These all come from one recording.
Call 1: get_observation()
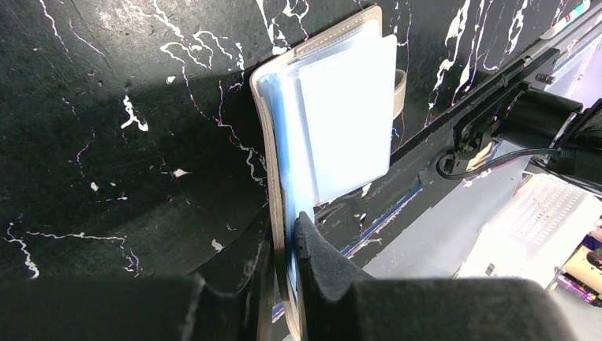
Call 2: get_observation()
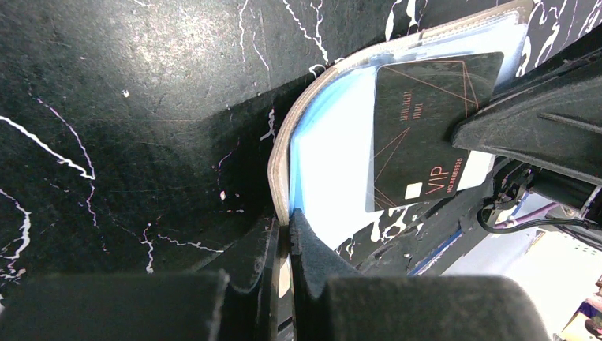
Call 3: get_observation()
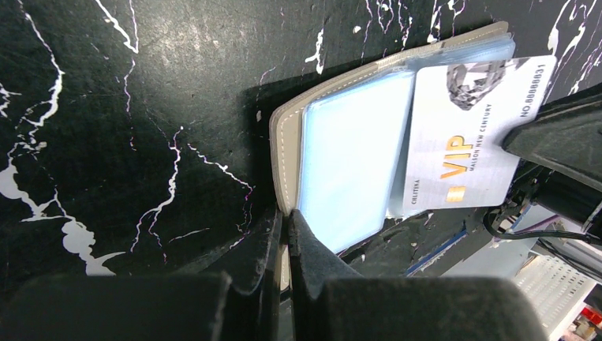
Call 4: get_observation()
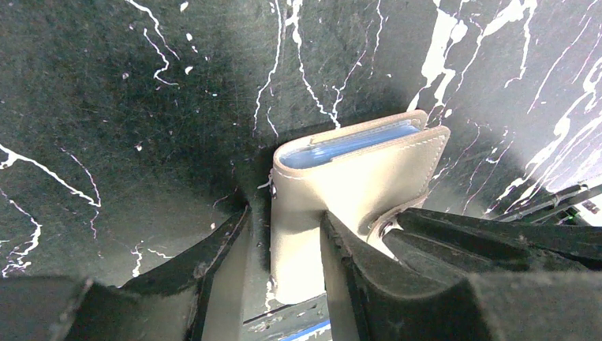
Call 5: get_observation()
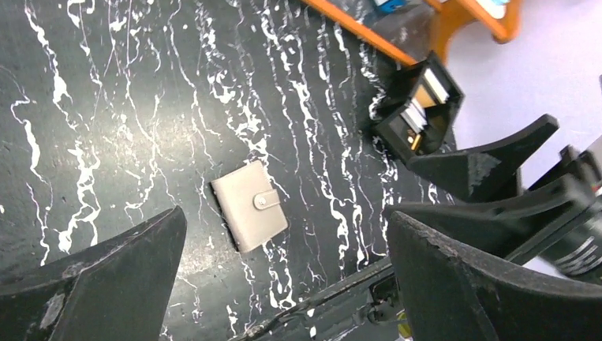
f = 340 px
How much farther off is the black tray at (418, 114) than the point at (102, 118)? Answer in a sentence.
How much farther the black tray at (418, 114) is than the point at (102, 118) from the camera: 0.281 m.
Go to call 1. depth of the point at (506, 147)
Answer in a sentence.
In camera coordinates, the point at (506, 147) has a depth of 0.461 m.
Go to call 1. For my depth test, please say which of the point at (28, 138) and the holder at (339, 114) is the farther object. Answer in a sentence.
Of the point at (28, 138) and the holder at (339, 114), the one sitting further away is the holder at (339, 114).
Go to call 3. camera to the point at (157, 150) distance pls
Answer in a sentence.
The photo places the point at (157, 150) at a depth of 0.105 m.
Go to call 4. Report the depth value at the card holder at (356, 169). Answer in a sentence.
The card holder at (356, 169) appears at a camera distance of 0.132 m.
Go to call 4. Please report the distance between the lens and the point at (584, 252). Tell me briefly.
The scene depth at the point at (584, 252) is 0.114 m.
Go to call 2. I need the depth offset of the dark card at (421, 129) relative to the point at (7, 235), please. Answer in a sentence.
The front-to-back separation from the point at (7, 235) back to the dark card at (421, 129) is 0.071 m.
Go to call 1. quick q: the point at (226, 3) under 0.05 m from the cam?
No.
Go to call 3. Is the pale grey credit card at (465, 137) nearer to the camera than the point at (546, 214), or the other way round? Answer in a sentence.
The point at (546, 214) and the pale grey credit card at (465, 137) differ in depth, and the closer of them is the pale grey credit card at (465, 137).
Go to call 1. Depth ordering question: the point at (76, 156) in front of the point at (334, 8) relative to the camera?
Yes.
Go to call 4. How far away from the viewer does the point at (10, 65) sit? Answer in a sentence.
Looking through the camera, the point at (10, 65) is about 0.073 m away.
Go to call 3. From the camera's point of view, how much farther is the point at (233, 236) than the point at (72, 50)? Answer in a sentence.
The distance from the camera to the point at (233, 236) exceeds that to the point at (72, 50) by 0.066 m.
